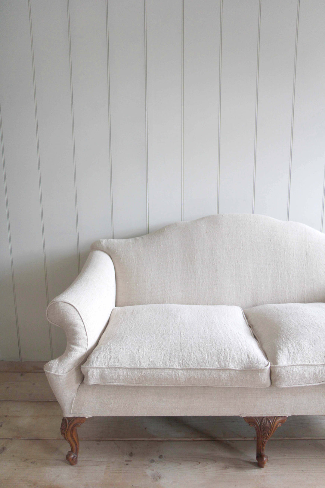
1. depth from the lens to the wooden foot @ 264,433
approx. 4.0 feet
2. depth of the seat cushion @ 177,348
approx. 4.0 feet
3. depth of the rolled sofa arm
approx. 4.0 feet
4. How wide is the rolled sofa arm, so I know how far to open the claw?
approx. 0.6 feet
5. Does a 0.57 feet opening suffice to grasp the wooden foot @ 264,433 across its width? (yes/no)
yes
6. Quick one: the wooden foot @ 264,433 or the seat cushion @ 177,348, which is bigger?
the seat cushion
